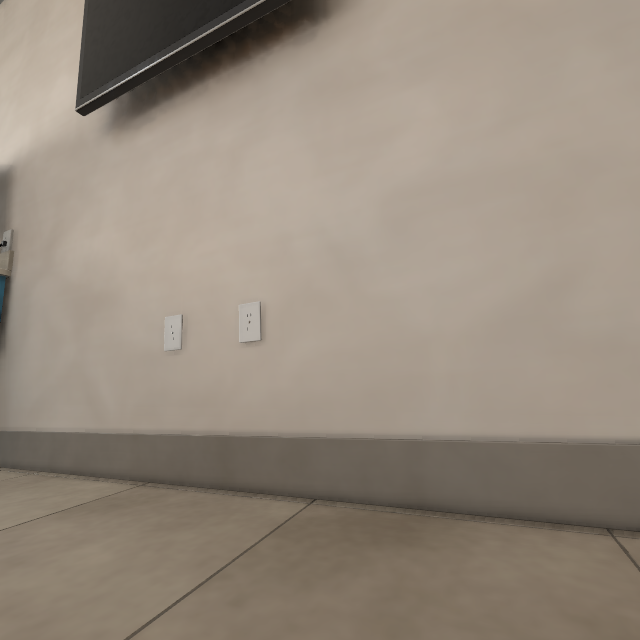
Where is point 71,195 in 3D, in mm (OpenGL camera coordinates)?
(-1122, 562, -1576)

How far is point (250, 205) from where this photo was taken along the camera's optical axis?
1124mm

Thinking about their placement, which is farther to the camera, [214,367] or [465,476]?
[214,367]

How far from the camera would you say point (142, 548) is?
2.147 feet

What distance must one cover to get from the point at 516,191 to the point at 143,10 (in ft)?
4.956

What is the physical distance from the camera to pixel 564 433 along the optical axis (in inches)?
27.42

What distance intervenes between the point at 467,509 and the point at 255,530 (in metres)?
0.445

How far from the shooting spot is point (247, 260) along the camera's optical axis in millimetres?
1097

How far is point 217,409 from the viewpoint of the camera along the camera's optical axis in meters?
1.064

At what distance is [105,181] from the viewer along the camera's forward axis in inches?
58.28

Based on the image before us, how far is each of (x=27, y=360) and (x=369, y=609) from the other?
1745 mm

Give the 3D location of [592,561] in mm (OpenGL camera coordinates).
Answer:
(418, -370, -535)

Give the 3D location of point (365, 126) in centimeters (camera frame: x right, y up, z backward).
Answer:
(12.9, 54.7, -98.7)

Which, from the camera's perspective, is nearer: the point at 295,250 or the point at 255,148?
the point at 295,250

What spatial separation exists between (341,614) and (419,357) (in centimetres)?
52.9

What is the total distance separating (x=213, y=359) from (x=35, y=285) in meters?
1.122

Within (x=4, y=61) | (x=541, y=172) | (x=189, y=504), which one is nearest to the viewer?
(x=541, y=172)

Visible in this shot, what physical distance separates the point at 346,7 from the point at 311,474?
1.374 m

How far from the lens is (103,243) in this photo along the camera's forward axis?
4.674 feet

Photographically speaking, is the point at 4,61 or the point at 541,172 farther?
the point at 4,61

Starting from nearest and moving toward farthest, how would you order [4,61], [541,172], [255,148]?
[541,172] < [255,148] < [4,61]

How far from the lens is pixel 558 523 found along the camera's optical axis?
67.1cm

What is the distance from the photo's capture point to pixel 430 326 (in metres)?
0.835
